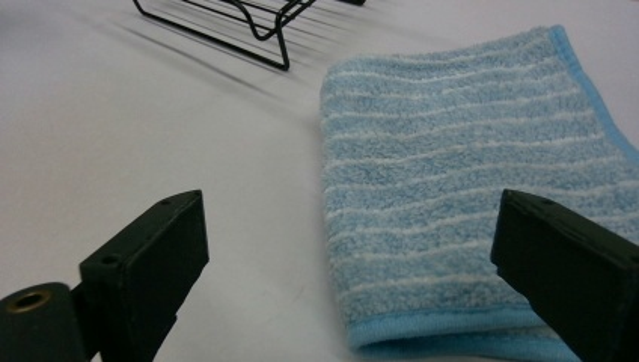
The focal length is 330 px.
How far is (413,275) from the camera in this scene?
13.1 centimetres

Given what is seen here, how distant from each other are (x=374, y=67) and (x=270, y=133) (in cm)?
7.6

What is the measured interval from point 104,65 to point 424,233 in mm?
298

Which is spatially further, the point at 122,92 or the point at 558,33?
the point at 122,92

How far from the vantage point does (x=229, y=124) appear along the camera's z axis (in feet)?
0.721

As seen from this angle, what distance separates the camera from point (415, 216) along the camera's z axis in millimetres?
146

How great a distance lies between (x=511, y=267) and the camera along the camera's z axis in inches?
3.30

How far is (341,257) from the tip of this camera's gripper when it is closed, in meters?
0.037

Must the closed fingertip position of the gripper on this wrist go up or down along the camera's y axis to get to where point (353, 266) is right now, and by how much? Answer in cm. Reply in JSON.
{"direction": "down", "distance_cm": 2.9}

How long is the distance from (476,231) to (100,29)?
0.382 m

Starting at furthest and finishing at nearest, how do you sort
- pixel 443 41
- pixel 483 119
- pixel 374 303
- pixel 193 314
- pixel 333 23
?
1. pixel 333 23
2. pixel 443 41
3. pixel 483 119
4. pixel 193 314
5. pixel 374 303

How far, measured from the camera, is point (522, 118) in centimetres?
17.2

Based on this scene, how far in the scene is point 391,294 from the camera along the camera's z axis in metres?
0.128

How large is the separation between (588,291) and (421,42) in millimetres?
225

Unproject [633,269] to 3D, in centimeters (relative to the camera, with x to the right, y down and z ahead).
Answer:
(5.6, 1.6, 5.8)

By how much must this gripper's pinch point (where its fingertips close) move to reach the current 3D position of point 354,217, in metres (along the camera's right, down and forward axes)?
(0.007, 0.010, 0.036)

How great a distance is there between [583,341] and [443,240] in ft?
0.233

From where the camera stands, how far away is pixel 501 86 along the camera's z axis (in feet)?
0.607

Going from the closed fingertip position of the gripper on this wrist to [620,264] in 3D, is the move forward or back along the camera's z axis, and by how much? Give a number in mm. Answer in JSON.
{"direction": "back", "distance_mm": 53}

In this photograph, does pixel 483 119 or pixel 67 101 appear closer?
pixel 483 119

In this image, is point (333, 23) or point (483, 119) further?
point (333, 23)

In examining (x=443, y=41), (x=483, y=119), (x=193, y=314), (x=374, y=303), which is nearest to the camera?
(x=374, y=303)

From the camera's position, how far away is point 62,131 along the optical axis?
235 millimetres

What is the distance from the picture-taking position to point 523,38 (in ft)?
0.640

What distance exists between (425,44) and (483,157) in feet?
0.414

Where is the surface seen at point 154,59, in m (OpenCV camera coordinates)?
(-0.141, -0.104, 0.279)

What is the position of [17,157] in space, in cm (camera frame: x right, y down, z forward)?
(-20.8, -1.6, 22.5)
